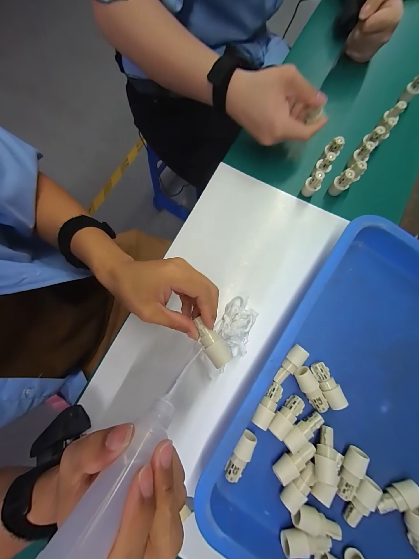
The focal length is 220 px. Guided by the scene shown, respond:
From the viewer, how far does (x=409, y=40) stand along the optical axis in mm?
432

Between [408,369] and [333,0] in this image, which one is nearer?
[408,369]

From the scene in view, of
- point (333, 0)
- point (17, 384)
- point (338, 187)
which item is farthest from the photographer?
point (333, 0)

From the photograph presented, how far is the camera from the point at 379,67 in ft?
1.360

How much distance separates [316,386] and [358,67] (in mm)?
578

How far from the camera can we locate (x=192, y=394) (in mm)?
291

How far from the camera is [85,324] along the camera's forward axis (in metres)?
0.388

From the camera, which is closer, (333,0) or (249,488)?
(249,488)

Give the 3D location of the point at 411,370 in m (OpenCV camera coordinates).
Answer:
(0.278, 0.125, 0.299)

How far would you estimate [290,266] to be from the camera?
33.2 centimetres

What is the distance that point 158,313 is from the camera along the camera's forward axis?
21.7 centimetres

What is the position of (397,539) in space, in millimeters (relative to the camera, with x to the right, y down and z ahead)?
(226, 313, 261)

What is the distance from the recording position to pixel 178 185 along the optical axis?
921 mm

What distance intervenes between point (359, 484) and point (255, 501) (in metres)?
0.121

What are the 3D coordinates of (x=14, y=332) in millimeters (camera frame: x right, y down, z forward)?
(-245, 67, 273)

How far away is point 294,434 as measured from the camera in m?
0.254

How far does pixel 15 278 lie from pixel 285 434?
338 mm

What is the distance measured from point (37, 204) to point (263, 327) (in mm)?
337

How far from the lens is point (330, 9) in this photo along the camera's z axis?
430mm

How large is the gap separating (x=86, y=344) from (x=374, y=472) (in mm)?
461

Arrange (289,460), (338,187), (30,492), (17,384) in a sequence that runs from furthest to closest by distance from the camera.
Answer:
1. (338,187)
2. (17,384)
3. (289,460)
4. (30,492)

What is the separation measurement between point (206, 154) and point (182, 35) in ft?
0.756

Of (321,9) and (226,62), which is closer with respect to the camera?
(226,62)
